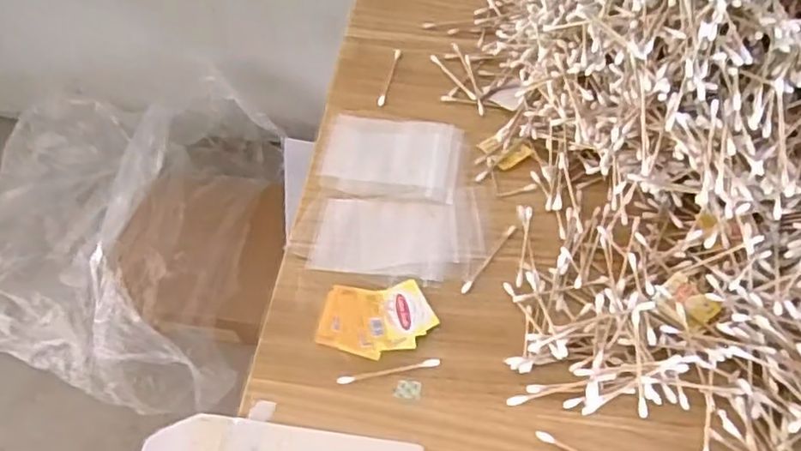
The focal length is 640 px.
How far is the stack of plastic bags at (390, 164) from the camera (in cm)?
58.2
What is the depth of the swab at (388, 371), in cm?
47.3
